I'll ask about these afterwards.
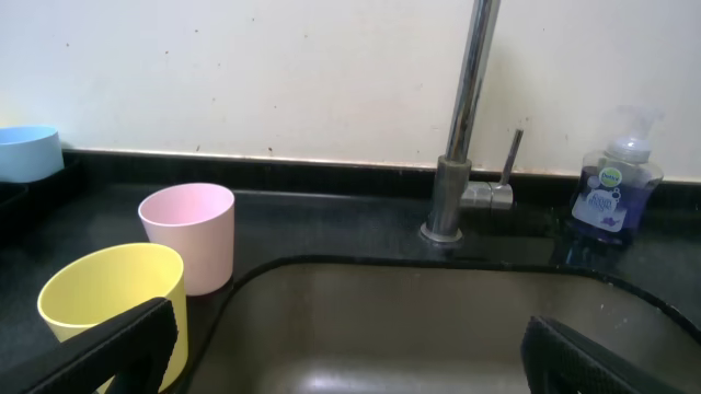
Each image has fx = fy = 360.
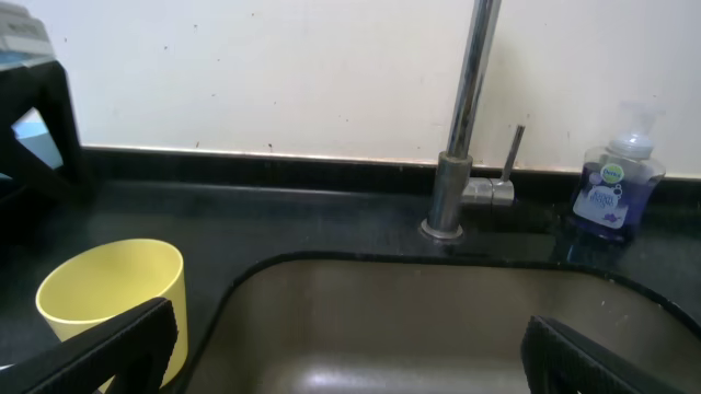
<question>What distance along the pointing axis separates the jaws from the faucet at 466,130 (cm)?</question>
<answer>26.3 cm.</answer>
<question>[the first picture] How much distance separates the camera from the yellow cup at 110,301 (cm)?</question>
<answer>23.6 cm.</answer>
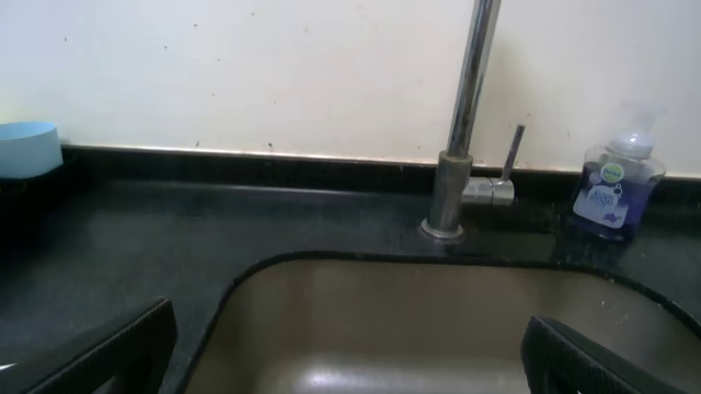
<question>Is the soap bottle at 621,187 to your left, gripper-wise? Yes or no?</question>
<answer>No.</answer>
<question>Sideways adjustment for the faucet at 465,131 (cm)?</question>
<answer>Right by 9.4 cm.</answer>
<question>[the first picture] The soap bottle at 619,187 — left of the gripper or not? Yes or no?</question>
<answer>No.</answer>
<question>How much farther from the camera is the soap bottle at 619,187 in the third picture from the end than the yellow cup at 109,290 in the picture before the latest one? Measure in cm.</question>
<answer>14.7 cm.</answer>
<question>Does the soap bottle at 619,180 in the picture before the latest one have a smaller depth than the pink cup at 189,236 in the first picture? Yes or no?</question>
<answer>No.</answer>
